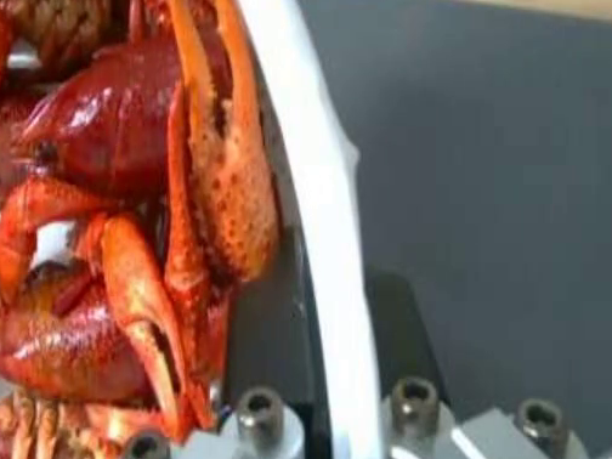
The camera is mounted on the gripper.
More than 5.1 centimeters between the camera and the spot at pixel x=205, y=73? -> yes
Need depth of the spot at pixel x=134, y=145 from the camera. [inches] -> 5.6 inches
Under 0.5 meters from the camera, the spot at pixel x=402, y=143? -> yes
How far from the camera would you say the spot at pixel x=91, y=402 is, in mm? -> 155 millimeters
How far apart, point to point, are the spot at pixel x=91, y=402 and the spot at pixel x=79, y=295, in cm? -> 2.2 centimeters
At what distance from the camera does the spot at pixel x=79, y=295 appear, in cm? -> 15.3 centimeters
